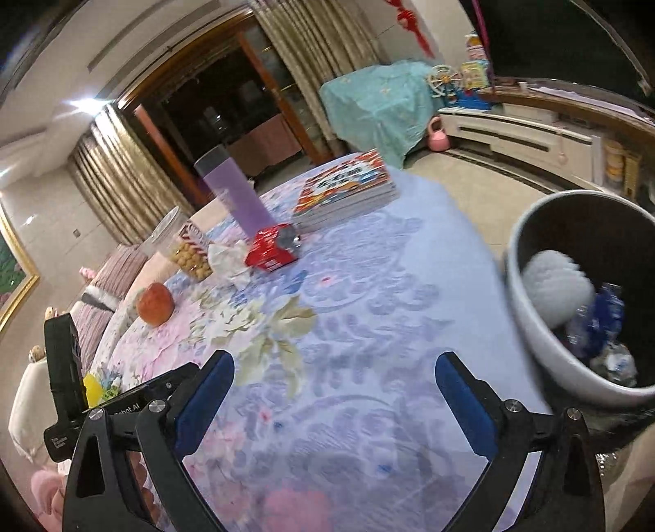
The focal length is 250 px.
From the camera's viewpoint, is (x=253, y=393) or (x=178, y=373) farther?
(x=253, y=393)

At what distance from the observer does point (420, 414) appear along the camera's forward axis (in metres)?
0.134

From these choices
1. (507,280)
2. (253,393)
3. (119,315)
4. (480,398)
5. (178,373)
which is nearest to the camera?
(480,398)

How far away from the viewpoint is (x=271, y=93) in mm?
2038

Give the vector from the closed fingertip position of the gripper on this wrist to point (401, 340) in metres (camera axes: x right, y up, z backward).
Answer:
(0.049, -0.007, -0.046)

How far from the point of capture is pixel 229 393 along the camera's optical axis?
8.65 inches

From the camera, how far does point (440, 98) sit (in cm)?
129.2

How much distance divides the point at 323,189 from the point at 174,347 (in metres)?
0.362

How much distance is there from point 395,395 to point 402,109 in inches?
70.88

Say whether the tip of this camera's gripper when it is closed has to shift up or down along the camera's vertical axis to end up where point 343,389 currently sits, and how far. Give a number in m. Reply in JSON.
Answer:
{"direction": "down", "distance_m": 0.044}

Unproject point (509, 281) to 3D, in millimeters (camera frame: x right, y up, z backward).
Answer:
(123, 0, -144)

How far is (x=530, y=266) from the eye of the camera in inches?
6.05

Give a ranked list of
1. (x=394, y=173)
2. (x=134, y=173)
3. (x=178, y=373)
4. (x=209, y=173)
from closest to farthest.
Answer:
1. (x=178, y=373)
2. (x=209, y=173)
3. (x=394, y=173)
4. (x=134, y=173)

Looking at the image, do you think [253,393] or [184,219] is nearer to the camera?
[253,393]

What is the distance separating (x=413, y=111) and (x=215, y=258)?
170.4 centimetres

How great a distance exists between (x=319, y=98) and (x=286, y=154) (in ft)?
4.824

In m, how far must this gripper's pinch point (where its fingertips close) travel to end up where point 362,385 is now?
0.059

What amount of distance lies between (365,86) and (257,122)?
6.544 feet

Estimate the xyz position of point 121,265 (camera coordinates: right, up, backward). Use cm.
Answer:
(-201.2, 14.8, -177.7)

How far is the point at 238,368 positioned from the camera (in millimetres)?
237

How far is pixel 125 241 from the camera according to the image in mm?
2220

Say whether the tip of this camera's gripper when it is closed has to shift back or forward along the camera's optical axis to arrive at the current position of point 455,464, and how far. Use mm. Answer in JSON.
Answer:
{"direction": "back", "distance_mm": 29}

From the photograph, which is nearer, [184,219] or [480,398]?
[480,398]

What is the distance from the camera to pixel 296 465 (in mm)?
142

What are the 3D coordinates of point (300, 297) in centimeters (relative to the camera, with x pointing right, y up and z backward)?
(-3.5, -1.8, -27.3)

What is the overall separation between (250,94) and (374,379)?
146.32 inches

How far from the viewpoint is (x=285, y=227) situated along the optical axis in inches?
13.18
